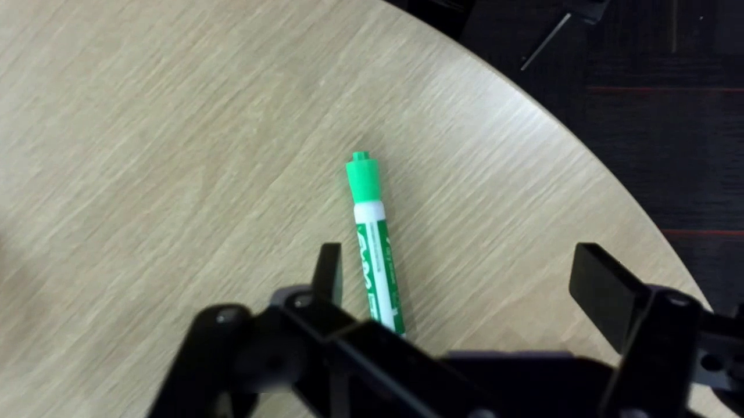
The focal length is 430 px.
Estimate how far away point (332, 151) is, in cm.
23.4
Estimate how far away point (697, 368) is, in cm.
11.2
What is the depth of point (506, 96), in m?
0.238
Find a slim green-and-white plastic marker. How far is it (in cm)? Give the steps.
Position in the image: (377, 250)
Opposite edges: (359, 247), (389, 242)
Apparent size = sqrt((389 - 359)^2 + (247 - 242)^2) = 30 px
True size ≈ 1.6 cm
Distance from the camera = focal length * true size / apparent size = 430 * 1.6 / 30 = 22.9 cm
